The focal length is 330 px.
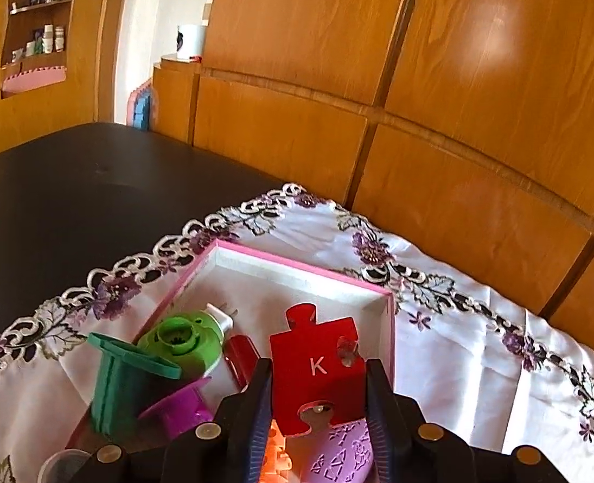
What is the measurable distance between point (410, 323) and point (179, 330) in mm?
225

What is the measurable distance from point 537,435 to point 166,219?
49.4cm

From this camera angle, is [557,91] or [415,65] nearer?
[557,91]

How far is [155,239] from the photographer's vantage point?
36.9 centimetres

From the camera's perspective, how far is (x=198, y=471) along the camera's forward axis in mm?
58

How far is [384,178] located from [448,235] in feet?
0.430

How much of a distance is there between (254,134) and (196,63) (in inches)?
9.23

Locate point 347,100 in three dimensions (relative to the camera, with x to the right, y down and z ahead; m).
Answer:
(0.075, -0.220, 0.481)

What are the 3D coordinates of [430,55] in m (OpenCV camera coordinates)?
(0.177, -0.263, 0.384)

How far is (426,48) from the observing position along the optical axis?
0.383m

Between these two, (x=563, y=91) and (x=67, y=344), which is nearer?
(x=67, y=344)

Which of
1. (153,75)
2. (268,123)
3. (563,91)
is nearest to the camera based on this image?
(563,91)

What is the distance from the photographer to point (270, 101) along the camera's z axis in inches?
21.57

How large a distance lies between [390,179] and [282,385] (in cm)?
43.9

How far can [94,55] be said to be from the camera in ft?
4.418

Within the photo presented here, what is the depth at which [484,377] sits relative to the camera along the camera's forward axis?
0.276m

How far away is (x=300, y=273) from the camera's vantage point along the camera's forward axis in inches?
12.78

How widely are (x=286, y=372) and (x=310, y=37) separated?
1.692 ft

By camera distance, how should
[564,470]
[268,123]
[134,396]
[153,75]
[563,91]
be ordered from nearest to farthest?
1. [134,396]
2. [564,470]
3. [563,91]
4. [268,123]
5. [153,75]

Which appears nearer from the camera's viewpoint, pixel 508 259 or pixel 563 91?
pixel 563 91

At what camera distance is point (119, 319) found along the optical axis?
0.260m

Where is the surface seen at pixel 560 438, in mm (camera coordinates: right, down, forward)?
(273, 196, 218)

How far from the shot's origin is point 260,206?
46.3cm
